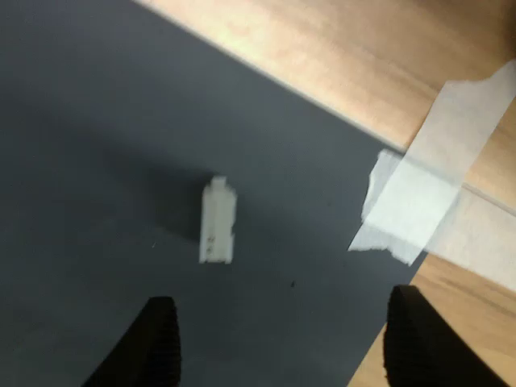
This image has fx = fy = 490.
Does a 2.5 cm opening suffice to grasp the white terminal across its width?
Yes
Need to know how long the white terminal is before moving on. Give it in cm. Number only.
3
